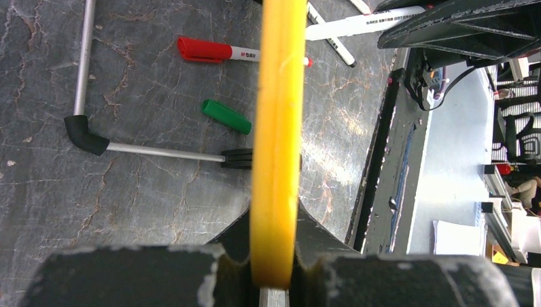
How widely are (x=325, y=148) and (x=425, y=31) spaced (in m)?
0.17

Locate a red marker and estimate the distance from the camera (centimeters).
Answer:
(219, 52), 22.6 centimeters

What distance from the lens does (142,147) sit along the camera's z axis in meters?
0.19

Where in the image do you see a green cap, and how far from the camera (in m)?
(225,117), 0.228 m

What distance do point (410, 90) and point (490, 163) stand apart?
51.4cm

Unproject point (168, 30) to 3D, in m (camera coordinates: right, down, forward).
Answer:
(-0.072, -0.086, 0.209)

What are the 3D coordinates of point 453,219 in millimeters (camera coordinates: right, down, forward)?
(379, 136, 590)

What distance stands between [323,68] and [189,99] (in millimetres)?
172

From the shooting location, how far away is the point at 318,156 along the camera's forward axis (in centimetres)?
31.1

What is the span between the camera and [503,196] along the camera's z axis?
850 millimetres

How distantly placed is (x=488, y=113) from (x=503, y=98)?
3264 mm

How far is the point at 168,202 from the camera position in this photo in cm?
20.1

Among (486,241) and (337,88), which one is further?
(486,241)

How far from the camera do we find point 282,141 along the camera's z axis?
0.218ft

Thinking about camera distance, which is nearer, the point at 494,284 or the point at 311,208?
the point at 494,284

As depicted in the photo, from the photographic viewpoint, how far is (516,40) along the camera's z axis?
0.16 metres

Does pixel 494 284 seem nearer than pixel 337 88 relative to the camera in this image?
Yes

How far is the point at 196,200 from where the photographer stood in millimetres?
215

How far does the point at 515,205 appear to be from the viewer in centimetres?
89.4
